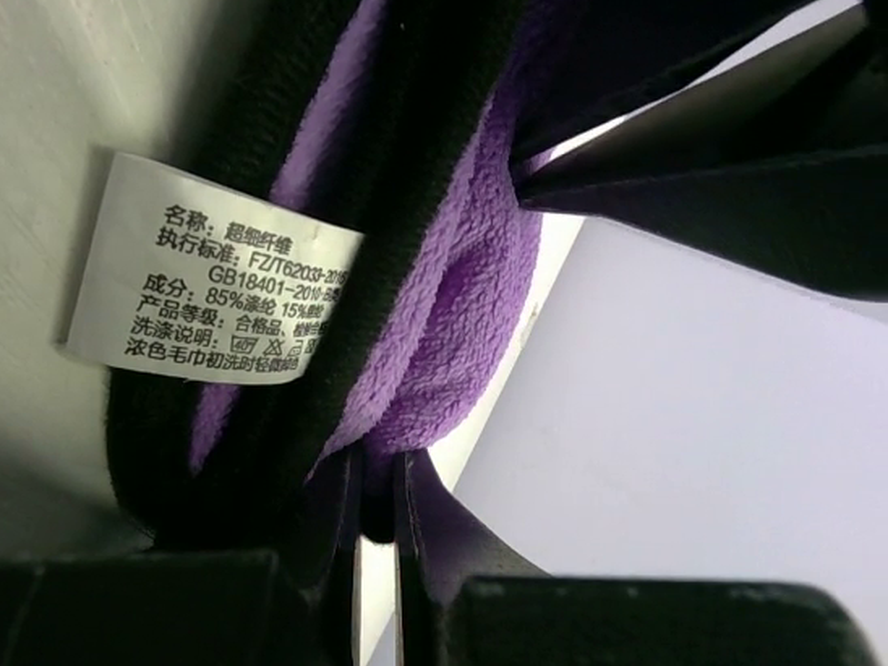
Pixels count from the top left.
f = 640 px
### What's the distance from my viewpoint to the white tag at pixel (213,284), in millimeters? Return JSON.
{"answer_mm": 69}

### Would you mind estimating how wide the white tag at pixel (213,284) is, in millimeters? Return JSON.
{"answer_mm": 21}

